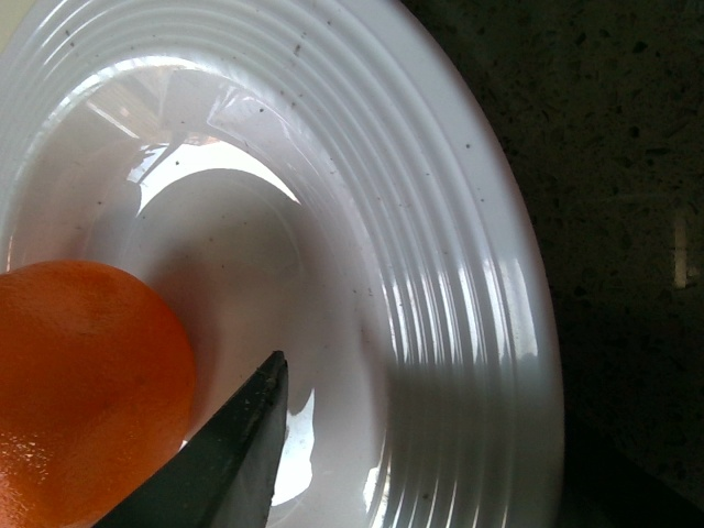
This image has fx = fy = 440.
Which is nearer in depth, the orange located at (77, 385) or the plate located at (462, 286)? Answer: That would be the plate.
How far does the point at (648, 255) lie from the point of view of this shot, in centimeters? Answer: Roughly 8.3 centimeters from the viewpoint.
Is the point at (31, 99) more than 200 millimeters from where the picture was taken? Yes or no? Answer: No.
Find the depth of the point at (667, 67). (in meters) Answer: Its depth is about 0.079 meters.
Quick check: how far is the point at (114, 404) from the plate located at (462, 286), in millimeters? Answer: They're about 86 millimeters apart.
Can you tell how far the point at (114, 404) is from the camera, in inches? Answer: Roughly 4.1 inches.
